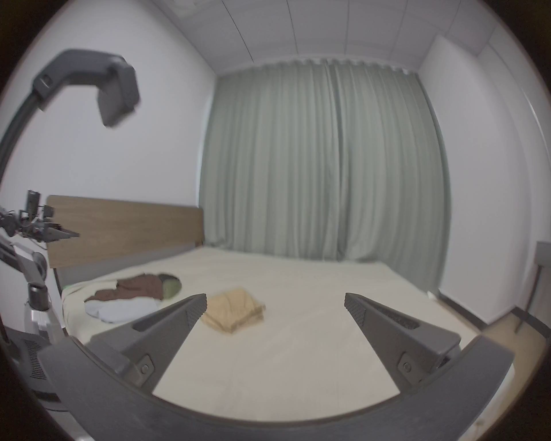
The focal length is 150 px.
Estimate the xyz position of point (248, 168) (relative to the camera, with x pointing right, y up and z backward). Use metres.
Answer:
(-0.284, 0.565, -1.523)

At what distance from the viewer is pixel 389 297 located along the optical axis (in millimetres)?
613

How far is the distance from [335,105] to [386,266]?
1622mm

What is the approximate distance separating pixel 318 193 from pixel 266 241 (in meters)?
0.722

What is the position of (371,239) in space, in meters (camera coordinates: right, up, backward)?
(0.910, -0.167, -1.255)

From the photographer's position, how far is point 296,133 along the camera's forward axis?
1.381 metres

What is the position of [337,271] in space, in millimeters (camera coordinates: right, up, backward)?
(464, -371, -1027)

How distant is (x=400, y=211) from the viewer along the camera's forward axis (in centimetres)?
117.4

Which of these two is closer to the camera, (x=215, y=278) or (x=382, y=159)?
(x=215, y=278)

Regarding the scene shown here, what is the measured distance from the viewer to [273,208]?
149.7 cm

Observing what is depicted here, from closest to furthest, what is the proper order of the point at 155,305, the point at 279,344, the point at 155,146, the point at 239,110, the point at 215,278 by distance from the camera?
the point at 279,344 < the point at 155,305 < the point at 215,278 < the point at 155,146 < the point at 239,110

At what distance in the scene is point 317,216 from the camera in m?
1.425

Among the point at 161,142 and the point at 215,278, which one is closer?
the point at 215,278

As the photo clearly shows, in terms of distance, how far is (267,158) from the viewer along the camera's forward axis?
1481 mm

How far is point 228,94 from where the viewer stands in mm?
1509

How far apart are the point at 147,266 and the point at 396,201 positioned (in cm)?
213.5

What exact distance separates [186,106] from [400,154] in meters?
2.340

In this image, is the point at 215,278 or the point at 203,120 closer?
the point at 215,278

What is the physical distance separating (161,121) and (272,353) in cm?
183.8

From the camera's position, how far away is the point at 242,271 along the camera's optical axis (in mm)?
981

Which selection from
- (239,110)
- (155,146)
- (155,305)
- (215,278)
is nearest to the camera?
(155,305)

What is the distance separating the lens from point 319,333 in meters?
0.428

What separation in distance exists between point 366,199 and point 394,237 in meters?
0.468
